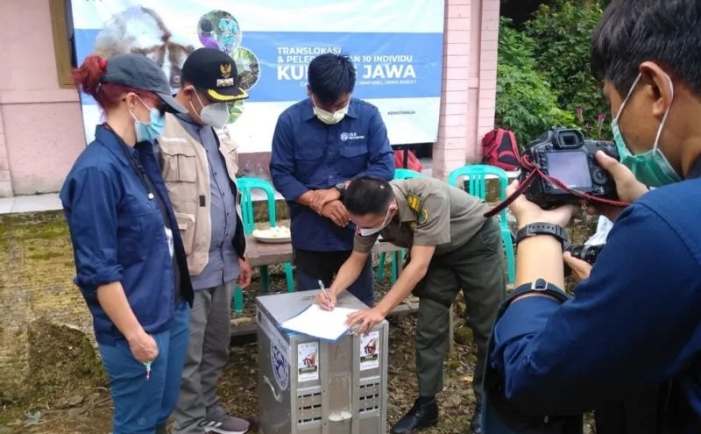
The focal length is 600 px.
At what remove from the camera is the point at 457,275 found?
3049 mm

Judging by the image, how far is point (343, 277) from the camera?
291cm

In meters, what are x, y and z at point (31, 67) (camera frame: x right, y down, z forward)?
(-2.42, -1.13, 4.57)

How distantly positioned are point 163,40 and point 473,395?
10.9 ft

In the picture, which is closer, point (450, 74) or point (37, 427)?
point (37, 427)

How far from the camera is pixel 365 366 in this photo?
2.58 m

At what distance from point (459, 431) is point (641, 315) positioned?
8.44ft

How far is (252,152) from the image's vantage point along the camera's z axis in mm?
4965

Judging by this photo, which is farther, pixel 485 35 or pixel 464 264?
pixel 485 35

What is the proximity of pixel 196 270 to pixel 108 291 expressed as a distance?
2.19 feet

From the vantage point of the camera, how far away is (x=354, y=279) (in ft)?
9.66

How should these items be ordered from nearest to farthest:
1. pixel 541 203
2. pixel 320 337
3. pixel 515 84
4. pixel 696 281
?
pixel 696 281 → pixel 541 203 → pixel 320 337 → pixel 515 84

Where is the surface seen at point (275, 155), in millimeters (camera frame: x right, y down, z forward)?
(-407, -333, 3281)

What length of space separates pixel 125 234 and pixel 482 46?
15.9 feet

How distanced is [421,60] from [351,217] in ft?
10.0

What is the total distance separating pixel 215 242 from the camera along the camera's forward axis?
8.82 ft

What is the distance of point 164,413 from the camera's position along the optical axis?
237cm

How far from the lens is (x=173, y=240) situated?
2207mm

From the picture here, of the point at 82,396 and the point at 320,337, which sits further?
the point at 82,396

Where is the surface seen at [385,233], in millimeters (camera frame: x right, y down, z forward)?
(178, 83, 3021)

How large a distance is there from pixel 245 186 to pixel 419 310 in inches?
69.3

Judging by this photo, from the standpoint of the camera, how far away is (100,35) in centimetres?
429

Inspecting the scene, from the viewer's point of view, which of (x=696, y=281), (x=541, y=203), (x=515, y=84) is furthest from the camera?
(x=515, y=84)
